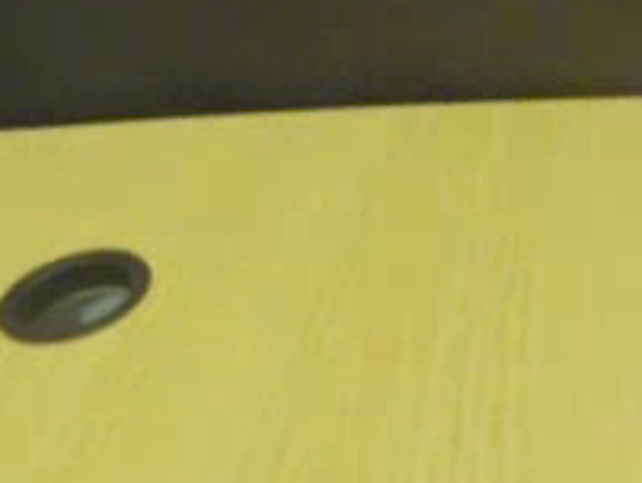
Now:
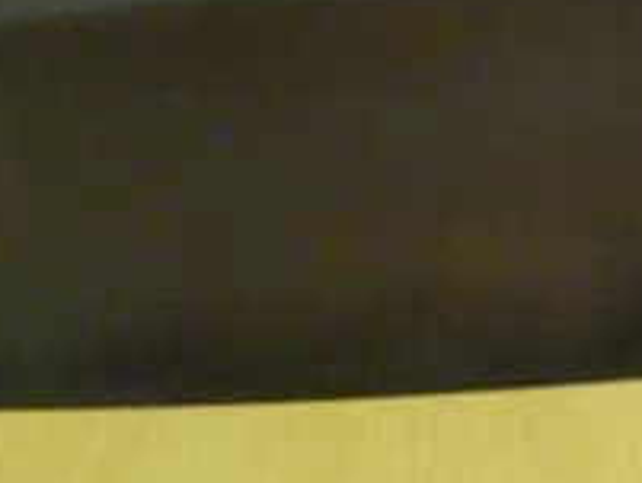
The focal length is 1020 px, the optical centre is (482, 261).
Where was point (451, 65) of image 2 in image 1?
out of view
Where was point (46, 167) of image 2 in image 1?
out of view
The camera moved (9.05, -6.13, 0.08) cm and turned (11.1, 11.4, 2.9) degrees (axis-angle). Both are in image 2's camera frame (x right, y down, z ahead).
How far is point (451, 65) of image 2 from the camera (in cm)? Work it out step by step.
Match in image 1: out of view, so can't triangulate
Estimated depth ≈ 41.7 cm
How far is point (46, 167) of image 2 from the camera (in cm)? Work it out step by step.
Match in image 1: out of view, so can't triangulate
Estimated depth ≈ 42.4 cm
